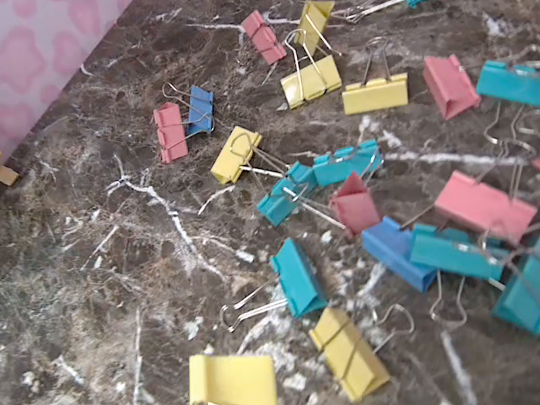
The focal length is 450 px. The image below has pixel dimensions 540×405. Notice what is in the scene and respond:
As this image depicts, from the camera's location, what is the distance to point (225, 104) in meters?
0.484

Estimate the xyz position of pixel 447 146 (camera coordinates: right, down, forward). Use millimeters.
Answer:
(130, -39, 374)

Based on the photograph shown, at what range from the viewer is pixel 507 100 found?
0.376 m

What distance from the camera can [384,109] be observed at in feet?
1.348

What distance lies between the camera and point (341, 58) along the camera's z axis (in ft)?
1.507

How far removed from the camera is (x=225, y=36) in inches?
21.50

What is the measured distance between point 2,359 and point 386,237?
0.374 metres

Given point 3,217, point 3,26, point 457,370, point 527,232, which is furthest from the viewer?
point 3,26

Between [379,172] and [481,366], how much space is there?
14.9cm

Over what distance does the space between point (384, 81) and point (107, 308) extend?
1.020ft

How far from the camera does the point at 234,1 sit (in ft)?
1.897

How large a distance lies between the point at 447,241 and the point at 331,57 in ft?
0.669

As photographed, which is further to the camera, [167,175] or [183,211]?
[167,175]

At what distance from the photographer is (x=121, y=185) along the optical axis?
0.480 metres

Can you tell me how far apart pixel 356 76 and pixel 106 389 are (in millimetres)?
342

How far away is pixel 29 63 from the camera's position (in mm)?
629

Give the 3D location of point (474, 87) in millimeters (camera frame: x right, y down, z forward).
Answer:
(152, -82, 381)

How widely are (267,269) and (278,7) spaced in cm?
31.1

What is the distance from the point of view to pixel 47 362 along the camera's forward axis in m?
0.392

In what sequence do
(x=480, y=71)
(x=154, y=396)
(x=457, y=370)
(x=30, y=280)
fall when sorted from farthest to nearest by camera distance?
(x=30, y=280)
(x=480, y=71)
(x=154, y=396)
(x=457, y=370)

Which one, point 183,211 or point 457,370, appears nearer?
point 457,370

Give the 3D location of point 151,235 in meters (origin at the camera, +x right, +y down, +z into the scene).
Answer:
(-0.117, 0.030, 0.428)

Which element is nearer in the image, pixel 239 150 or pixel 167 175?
pixel 239 150
